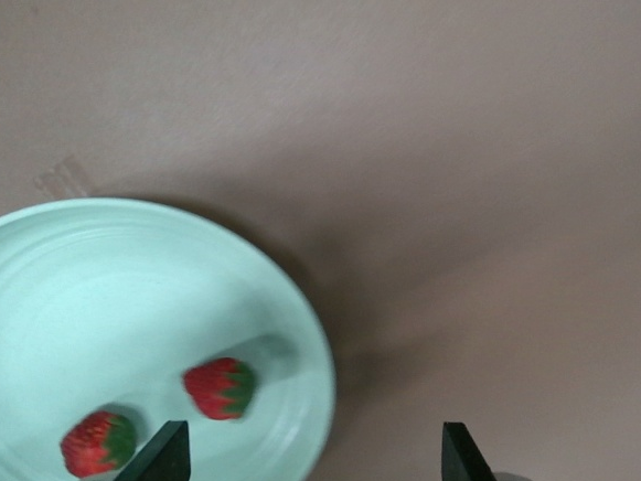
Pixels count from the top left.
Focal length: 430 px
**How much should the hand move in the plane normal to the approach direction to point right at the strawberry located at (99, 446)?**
In gripper coordinates, pointing the fingers straight at the strawberry located at (99, 446) calls for a shift of 11 centimetres to the left and 3 centimetres down.

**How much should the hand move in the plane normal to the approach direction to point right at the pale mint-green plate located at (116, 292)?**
It's 10 centimetres to the left and 5 centimetres up.

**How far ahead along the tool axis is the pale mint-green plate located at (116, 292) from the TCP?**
Roughly 5 centimetres.

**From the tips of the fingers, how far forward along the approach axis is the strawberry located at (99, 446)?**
The strawberry located at (99, 446) is 4 centimetres ahead.

